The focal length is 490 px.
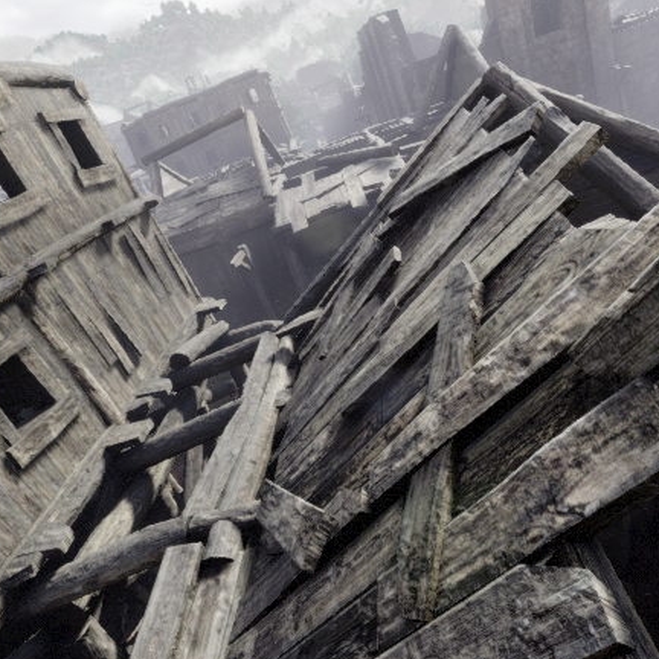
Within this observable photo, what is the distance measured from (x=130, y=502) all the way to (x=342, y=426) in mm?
4691

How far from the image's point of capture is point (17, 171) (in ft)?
25.8

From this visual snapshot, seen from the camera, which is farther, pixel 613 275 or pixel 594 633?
pixel 613 275

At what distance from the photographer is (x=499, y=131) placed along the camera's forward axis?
15.7 ft

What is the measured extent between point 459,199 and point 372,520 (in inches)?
131

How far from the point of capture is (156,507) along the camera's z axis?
8436mm

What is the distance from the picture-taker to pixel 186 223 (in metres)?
18.5

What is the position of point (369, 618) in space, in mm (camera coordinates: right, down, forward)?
(227, 1561, 2739)

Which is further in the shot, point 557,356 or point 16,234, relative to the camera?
point 16,234

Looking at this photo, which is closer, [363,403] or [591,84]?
[363,403]

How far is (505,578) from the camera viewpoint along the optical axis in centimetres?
199

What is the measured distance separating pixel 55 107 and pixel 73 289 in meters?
3.74

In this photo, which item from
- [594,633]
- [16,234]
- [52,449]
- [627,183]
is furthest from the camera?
[16,234]

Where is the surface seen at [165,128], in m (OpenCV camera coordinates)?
(-13.10, -16.20, 39.02)

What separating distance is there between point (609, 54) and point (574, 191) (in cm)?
2440

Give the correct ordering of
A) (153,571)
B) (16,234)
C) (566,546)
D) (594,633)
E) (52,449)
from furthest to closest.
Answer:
(153,571)
(16,234)
(52,449)
(566,546)
(594,633)

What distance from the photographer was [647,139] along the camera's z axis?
7.21 m

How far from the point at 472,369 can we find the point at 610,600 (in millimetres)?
1431

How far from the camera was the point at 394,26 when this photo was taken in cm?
3318

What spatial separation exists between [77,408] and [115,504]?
155 cm

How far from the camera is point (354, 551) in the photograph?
3.18 metres

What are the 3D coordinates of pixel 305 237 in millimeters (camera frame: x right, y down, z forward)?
(-756, -3105, 16137)

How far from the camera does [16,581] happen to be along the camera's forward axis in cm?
584
